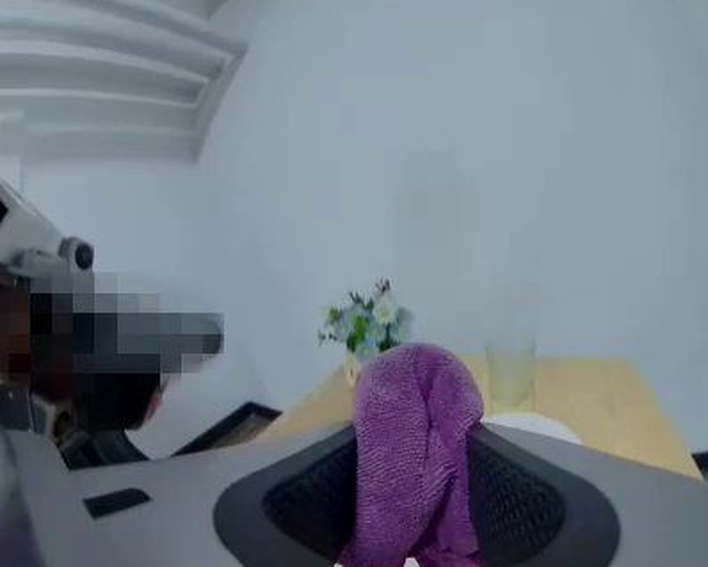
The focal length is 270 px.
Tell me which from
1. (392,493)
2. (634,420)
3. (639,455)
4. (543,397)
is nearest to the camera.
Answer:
(392,493)

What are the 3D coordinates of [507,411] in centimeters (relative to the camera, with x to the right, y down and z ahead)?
(22.0, 19.3, 32.8)

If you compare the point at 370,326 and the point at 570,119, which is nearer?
the point at 370,326

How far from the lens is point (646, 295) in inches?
18.97

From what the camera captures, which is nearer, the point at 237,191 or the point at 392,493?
the point at 392,493

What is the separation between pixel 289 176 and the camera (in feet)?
3.64

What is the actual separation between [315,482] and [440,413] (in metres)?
0.05

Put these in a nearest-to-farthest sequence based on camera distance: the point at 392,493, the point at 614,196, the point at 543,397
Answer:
the point at 392,493, the point at 543,397, the point at 614,196

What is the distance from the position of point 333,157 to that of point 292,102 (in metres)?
0.34

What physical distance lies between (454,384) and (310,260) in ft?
3.48

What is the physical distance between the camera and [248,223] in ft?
4.29

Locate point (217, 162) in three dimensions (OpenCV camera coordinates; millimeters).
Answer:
(-747, -636, 1378)

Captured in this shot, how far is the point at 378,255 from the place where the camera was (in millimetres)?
950

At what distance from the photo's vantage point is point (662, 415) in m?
0.19

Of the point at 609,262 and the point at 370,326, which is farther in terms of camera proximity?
the point at 609,262

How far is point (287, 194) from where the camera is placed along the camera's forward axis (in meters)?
1.13

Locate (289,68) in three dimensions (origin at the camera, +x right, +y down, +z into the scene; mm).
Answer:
(-320, -908, 1009)

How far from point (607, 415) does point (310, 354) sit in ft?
3.80

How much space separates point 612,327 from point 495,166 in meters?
0.61

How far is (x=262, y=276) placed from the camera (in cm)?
132.1

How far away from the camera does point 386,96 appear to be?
0.81m

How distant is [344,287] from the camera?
106.2 centimetres

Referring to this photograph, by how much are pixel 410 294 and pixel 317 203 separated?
50.4 centimetres
